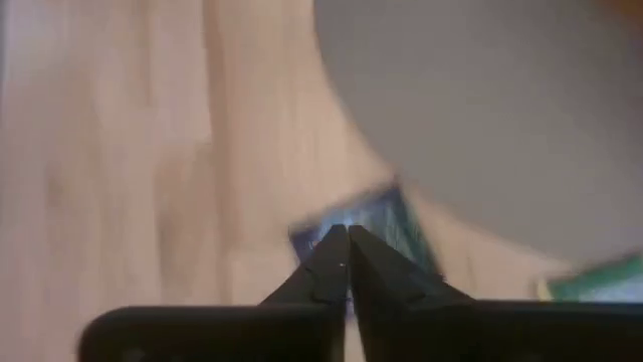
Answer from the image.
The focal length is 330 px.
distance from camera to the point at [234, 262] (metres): 0.213
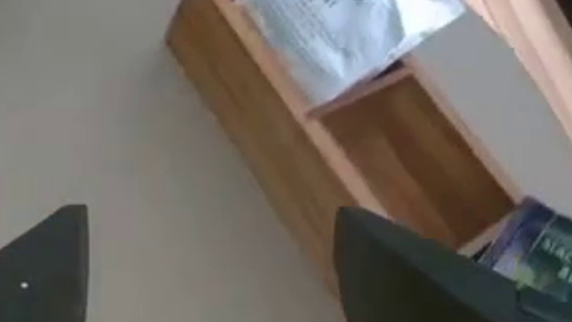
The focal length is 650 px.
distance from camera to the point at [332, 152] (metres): 0.266
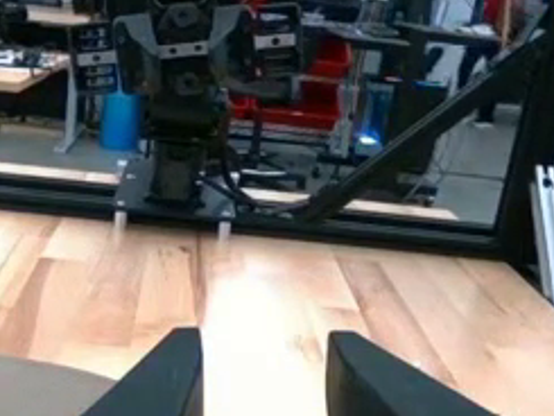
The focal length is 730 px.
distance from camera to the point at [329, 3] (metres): 4.231
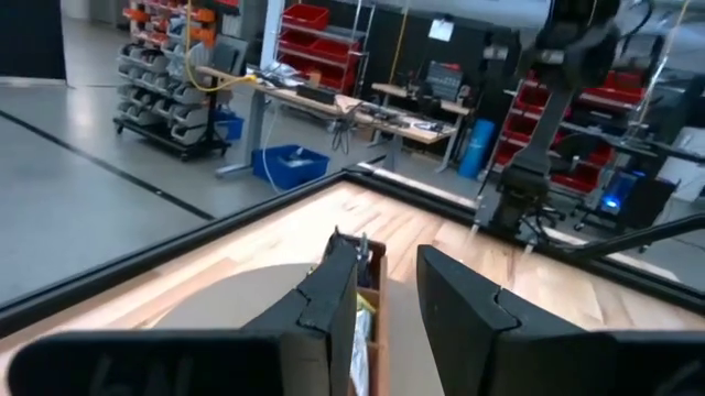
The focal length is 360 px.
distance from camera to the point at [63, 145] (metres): 2.681
